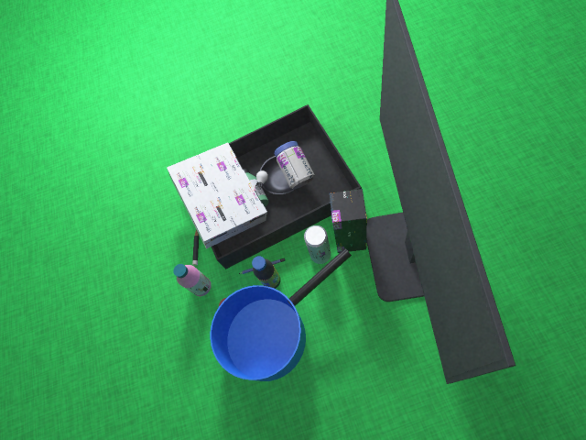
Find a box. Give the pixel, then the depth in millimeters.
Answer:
(349, 220), 906 millimeters

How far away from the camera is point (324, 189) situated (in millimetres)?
1163

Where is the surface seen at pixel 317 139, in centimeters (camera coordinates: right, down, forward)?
(6.9, -22.9, 123.0)

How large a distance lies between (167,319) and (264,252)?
0.297 m

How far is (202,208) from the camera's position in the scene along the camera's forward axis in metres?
1.041

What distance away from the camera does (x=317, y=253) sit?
1.006m

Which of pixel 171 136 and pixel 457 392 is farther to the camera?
pixel 171 136

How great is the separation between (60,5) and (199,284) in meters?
1.329

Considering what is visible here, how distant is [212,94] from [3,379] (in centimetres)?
97.1

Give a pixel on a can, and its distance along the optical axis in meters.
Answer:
(318,244), 0.964 meters

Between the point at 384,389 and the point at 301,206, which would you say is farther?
the point at 301,206

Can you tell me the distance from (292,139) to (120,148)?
0.540 metres

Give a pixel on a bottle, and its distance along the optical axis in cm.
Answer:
[192, 280], 100.3 cm

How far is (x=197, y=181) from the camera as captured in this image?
1.065m

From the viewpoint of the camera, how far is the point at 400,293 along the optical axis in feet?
3.333

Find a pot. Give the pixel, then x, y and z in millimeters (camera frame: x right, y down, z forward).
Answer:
(264, 328), at (-70, 262, 1037)

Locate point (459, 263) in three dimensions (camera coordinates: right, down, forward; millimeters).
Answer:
(225, 59, 581)

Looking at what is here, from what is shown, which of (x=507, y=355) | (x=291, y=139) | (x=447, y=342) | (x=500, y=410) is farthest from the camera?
(x=291, y=139)

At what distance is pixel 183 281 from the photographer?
0.997 metres

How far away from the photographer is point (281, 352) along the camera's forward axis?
100.9 cm

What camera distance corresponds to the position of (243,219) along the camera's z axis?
104.1cm
